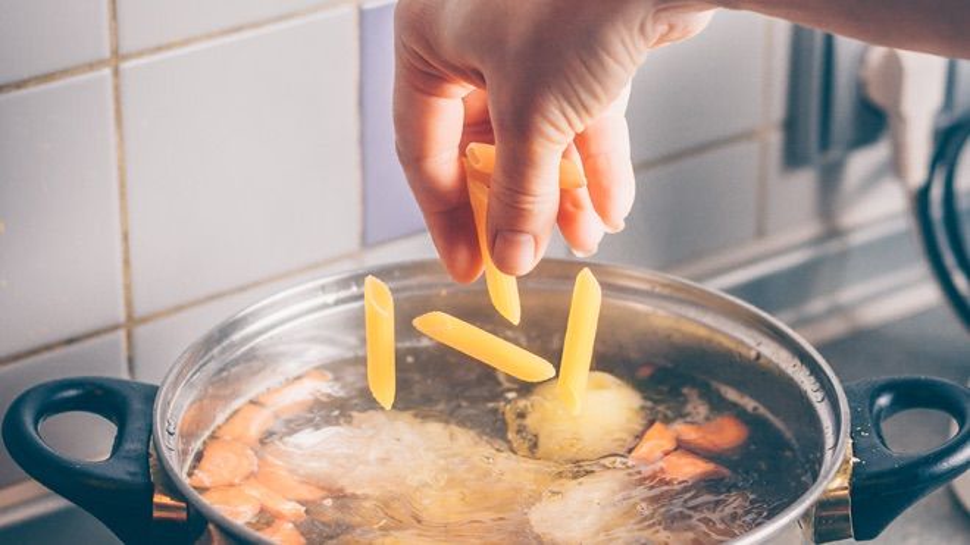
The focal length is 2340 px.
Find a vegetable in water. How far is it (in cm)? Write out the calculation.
Pixel: (581, 429)
Opposite edges: (509, 431), (644, 412)
Size in the image = √((644 − 509)² + (431 − 412)²) = 136 px
Physical size ≈ 4.9 cm
Depth = focal length × physical size ÷ size in the image = 2340 × 4.9 ÷ 136 = 84.3 cm
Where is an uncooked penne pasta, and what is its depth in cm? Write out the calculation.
Pixel: (493, 275)
Opposite edges: (469, 171), (512, 322)
Size in the image = √((512 − 469)² + (322 − 171)²) = 157 px
Physical size ≈ 5.3 cm
Depth = focal length × physical size ÷ size in the image = 2340 × 5.3 ÷ 157 = 79.0 cm
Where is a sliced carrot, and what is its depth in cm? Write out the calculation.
Pixel: (713, 435)
Opposite edges: (678, 438), (747, 432)
Size in the image = √((747 − 678)² + (438 − 432)²) = 69 px
Physical size ≈ 2.5 cm
Depth = focal length × physical size ÷ size in the image = 2340 × 2.5 ÷ 69 = 84.8 cm
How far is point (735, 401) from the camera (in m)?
0.859
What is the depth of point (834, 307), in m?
1.112
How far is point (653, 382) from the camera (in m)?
0.873
